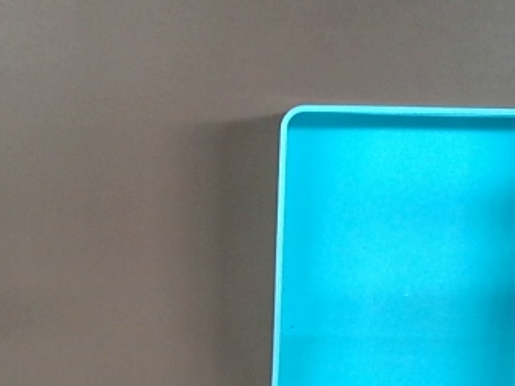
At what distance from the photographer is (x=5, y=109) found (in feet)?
1.57

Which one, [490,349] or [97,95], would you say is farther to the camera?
[490,349]

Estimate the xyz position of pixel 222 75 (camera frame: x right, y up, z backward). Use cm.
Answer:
(-2.8, 9.1, -47.9)

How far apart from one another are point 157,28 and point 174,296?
219mm

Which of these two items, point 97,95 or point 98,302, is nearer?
point 97,95

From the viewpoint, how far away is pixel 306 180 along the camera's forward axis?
1.628 ft

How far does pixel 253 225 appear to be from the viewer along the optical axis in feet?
1.65

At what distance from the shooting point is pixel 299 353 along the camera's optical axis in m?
0.52

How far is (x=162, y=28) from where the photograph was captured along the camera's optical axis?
47.2 cm

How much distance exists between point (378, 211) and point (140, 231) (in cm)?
19.9

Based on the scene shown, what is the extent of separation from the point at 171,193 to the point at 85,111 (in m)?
0.09

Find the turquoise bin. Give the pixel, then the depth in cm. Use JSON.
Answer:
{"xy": [433, 298], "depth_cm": 51.8}

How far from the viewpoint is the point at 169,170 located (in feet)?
1.61

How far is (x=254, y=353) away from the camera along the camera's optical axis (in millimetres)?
523

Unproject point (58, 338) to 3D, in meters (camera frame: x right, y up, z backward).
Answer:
(-0.177, -0.129, -0.515)

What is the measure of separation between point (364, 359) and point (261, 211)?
16.4cm

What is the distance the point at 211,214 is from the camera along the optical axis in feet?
1.64
